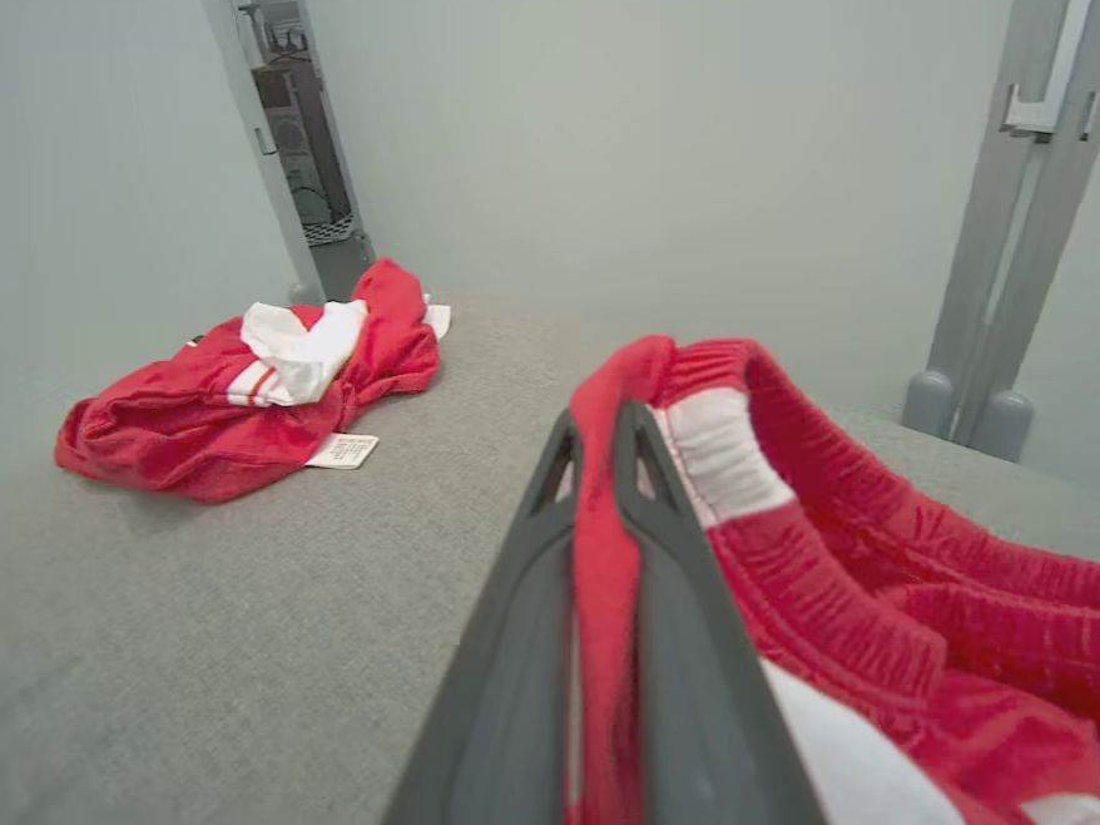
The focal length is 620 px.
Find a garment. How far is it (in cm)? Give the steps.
Position in the image: (214, 419)
Endpoints: (99, 479), (425, 311)
Size in pixels = √((425 − 99)² + (479 − 311)²) = 367 px
Real size ≈ 20.7 cm
Distance from the camera = focal length × real size ÷ size in pixels = 620 × 20.7 ÷ 367 = 35.0 cm
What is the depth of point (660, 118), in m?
0.665
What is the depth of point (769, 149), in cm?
60.6
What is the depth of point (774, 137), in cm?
59.7
